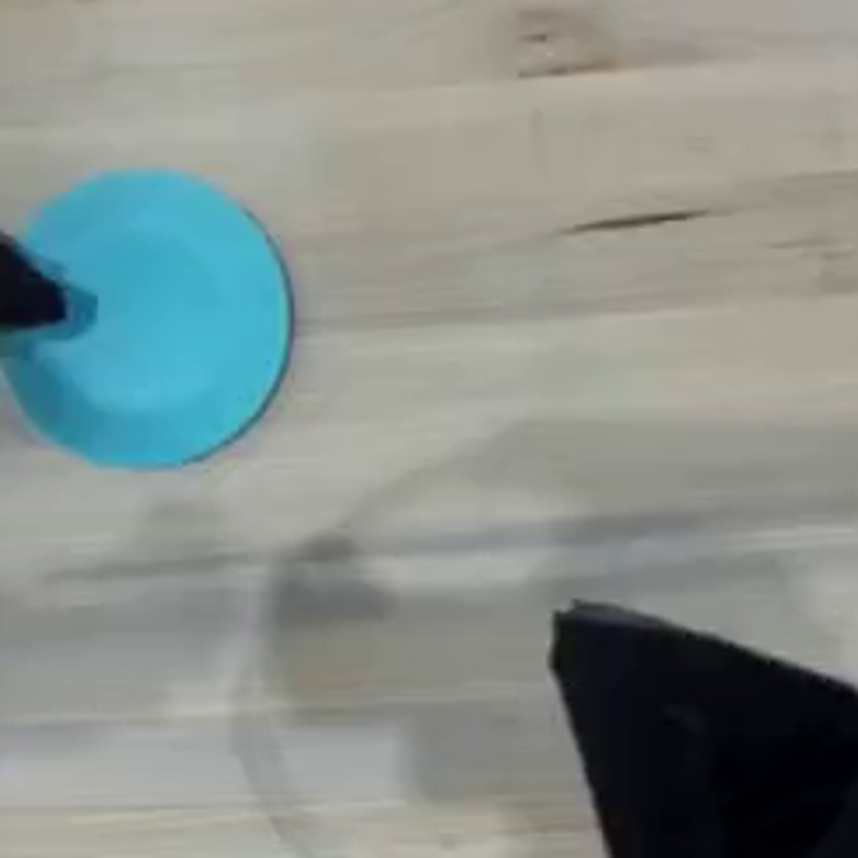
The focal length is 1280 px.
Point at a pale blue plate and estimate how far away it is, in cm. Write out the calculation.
Pixel: (141, 379)
Opposite edges: (122, 464), (179, 176)
Apparent span = √((179 - 122)² + (464 - 176)²) = 294 px
Real span ≈ 11.3 cm
Distance = focal length · real span / apparent span = 1280 · 11.3 / 294 = 49.2 cm
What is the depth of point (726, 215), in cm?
48.3
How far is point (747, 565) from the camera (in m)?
0.485
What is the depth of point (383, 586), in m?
0.497
